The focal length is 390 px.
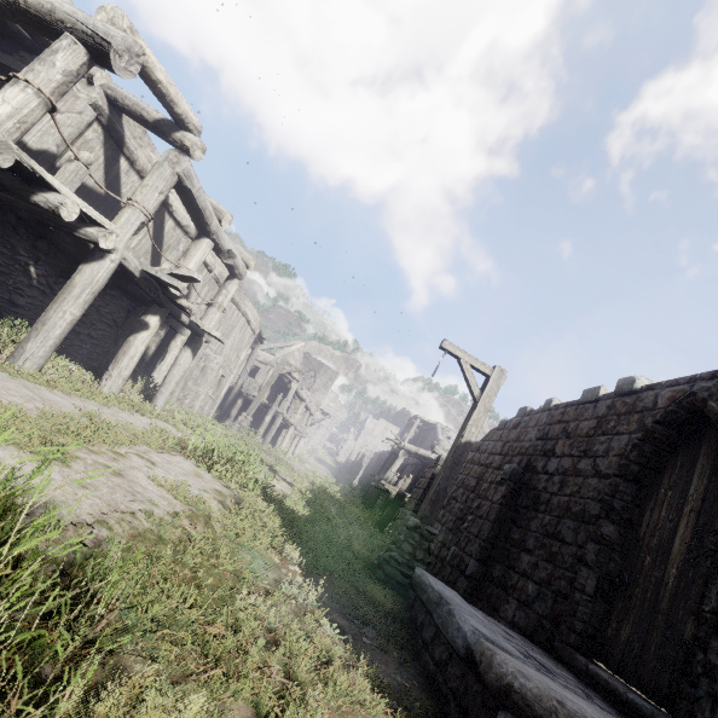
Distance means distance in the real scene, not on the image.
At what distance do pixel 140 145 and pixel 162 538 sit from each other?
31.6ft

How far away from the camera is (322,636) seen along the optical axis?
359cm

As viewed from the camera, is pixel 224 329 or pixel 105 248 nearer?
pixel 105 248

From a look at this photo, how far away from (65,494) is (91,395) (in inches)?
160

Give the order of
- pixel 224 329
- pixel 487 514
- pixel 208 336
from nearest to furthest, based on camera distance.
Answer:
1. pixel 487 514
2. pixel 208 336
3. pixel 224 329

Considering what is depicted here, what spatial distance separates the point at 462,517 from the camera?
10662mm

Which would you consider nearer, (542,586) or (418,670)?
(418,670)

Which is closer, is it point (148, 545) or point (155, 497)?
point (148, 545)

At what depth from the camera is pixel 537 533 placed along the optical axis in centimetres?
747

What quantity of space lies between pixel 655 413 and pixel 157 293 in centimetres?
974

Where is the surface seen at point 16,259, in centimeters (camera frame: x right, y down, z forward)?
(-664, -192, 751)

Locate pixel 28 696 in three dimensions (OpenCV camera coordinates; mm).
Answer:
(-1159, 1186, 1332)

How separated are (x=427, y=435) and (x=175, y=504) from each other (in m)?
41.9

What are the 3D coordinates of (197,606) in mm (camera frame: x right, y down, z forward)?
(-1032, 1583, 2443)

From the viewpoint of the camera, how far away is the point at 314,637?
10.8ft

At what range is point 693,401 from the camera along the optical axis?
19.1 ft

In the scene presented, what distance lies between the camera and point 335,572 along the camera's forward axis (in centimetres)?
566

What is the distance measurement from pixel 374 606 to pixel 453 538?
230 inches

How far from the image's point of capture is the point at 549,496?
7.76 m

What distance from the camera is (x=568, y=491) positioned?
7318mm

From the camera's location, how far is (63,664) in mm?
1658

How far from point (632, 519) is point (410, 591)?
3.67 meters

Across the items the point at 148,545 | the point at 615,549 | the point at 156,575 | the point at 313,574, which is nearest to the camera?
the point at 156,575
